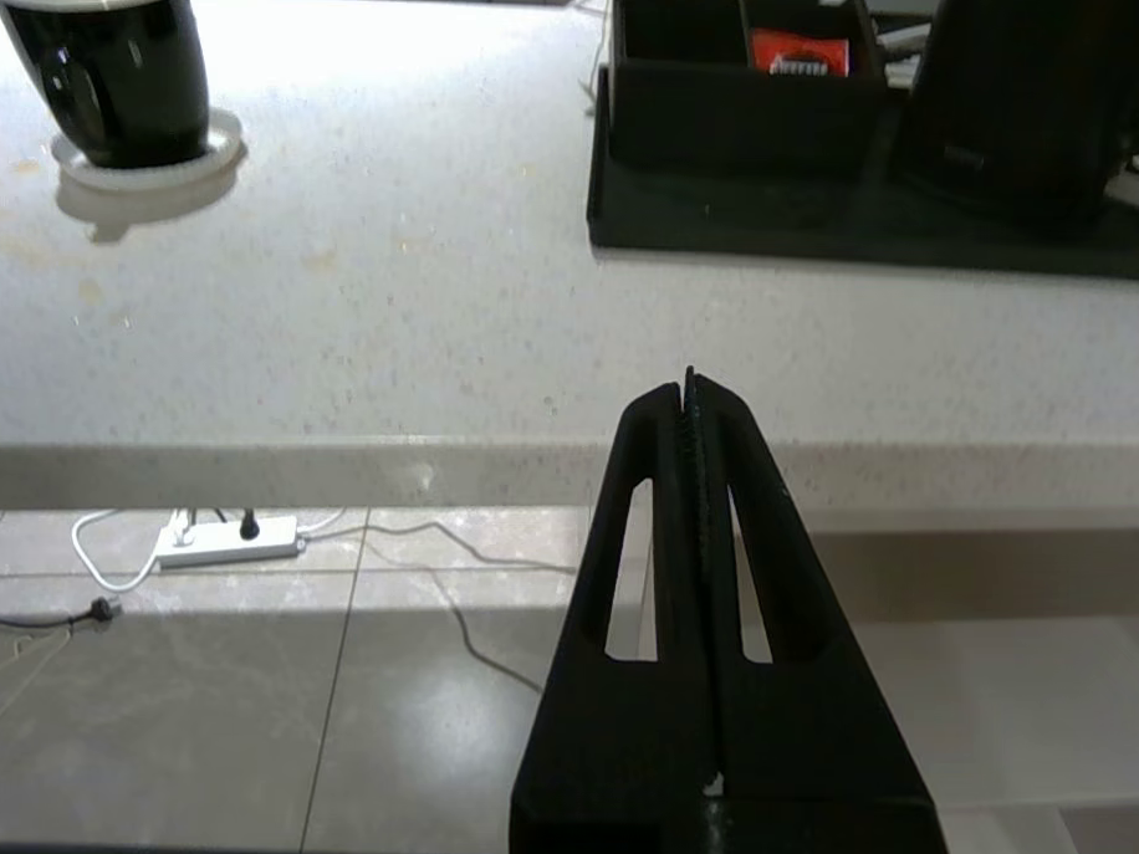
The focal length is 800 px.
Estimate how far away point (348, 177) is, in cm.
45.6
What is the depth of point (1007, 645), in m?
0.700
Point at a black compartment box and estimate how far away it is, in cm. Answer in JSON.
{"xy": [711, 116], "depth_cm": 46.7}
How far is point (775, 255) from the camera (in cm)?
41.3
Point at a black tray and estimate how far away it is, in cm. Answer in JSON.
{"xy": [867, 219], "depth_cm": 44.4}
